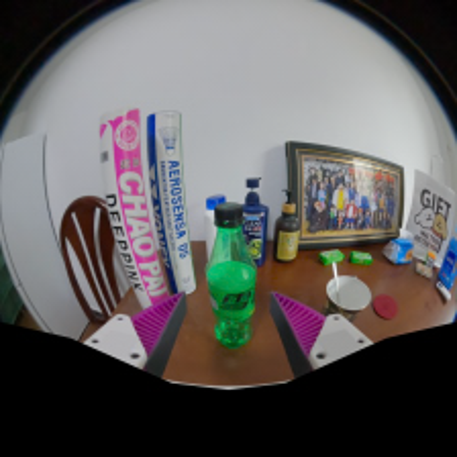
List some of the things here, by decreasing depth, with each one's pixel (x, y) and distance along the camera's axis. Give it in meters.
framed group photo: [341, 196], 0.521 m
green small packet: [335, 256], 0.479 m
brown wooden chair: [76, 223], 0.469 m
green small packet: [356, 256], 0.456 m
dark blue pump bottle: [256, 213], 0.433 m
white bottle blue cap: [213, 200], 0.400 m
white cup: [351, 294], 0.267 m
pink shuttlecock tube: [129, 217], 0.227 m
green plastic bottle: [231, 274], 0.193 m

